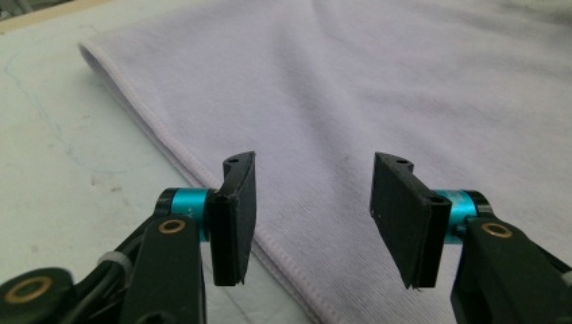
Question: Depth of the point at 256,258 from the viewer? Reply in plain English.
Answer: The scene depth at the point at 256,258 is 5.3 inches.

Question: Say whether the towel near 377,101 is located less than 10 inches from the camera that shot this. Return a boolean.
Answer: True

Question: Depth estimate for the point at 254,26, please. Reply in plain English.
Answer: The point at 254,26 appears at a camera distance of 10.3 inches.

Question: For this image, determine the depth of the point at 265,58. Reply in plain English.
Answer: The camera is separated from the point at 265,58 by 9.1 inches.

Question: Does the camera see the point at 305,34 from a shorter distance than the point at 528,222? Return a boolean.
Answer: False

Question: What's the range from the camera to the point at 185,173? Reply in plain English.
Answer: The distance between the lens and the point at 185,173 is 6.3 inches.

